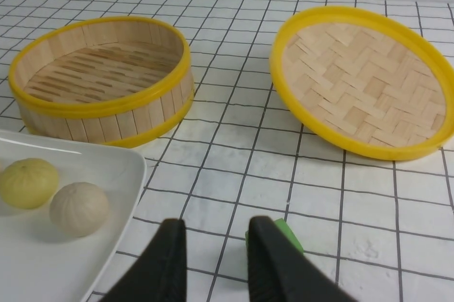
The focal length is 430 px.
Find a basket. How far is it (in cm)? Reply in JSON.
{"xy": [101, 82], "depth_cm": 57.3}
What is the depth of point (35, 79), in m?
0.580
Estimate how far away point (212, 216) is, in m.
0.416
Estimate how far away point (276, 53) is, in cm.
49.0
